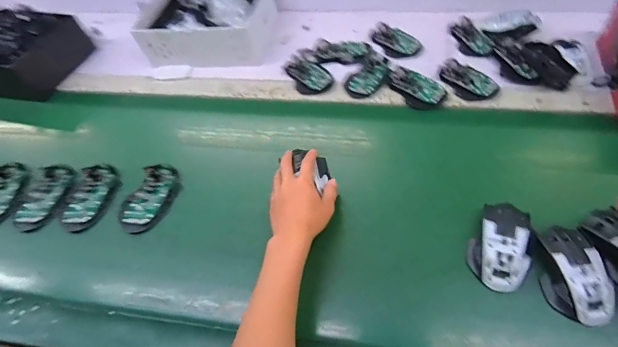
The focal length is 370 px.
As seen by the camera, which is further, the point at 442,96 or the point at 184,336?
the point at 442,96

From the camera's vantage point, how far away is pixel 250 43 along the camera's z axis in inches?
29.00

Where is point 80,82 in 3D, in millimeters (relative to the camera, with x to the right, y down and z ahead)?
(-474, -194, 852)

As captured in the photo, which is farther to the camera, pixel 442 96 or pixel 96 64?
pixel 96 64

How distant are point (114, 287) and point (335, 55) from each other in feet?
1.790

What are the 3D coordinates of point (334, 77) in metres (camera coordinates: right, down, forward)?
(0.052, -0.185, 0.705)

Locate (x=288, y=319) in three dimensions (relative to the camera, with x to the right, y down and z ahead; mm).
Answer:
(-19, 155, 394)

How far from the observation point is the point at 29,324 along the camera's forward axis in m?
0.536

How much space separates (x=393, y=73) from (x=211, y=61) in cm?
37.4

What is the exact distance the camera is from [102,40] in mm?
928

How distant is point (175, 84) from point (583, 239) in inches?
29.81

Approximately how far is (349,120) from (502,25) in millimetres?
375

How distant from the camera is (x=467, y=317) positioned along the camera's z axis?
0.598 meters

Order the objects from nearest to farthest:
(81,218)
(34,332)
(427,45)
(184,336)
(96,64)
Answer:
(184,336), (34,332), (81,218), (427,45), (96,64)

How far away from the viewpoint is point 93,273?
0.577 meters

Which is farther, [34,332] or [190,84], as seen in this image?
[190,84]

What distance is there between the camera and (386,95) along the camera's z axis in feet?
2.147

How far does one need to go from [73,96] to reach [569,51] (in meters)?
0.962

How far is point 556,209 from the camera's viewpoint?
21.57 inches

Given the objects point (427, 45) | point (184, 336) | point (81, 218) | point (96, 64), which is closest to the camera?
point (184, 336)

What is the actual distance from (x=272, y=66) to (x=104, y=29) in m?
0.479

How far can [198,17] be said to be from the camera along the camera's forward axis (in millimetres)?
802

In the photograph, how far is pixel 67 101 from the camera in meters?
0.824
